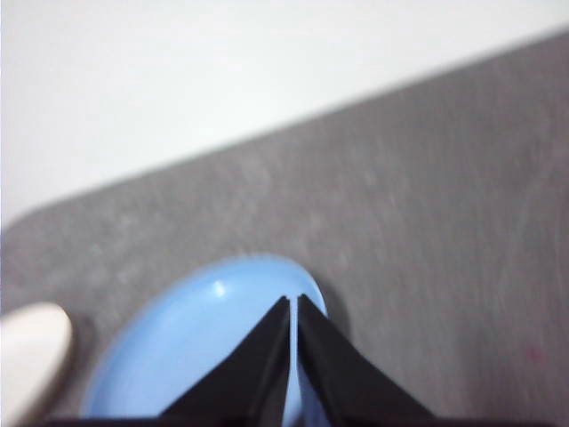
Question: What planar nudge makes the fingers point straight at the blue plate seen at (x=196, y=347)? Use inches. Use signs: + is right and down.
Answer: (-3.2, +6.2)

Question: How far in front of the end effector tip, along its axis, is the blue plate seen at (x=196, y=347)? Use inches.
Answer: 6.8

